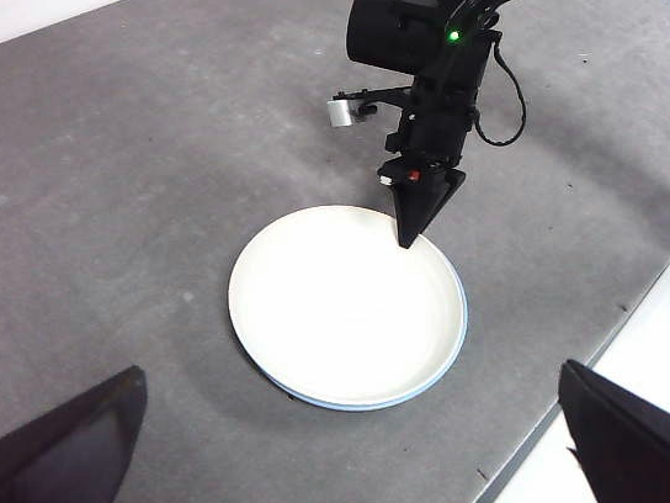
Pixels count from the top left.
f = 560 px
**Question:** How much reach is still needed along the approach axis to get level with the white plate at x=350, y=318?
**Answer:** 0.328 meters

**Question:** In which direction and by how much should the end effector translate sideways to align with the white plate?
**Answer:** 0.006 meters left

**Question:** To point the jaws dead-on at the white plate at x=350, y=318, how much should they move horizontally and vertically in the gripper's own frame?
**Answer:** 0.006 meters left / 0.160 meters down

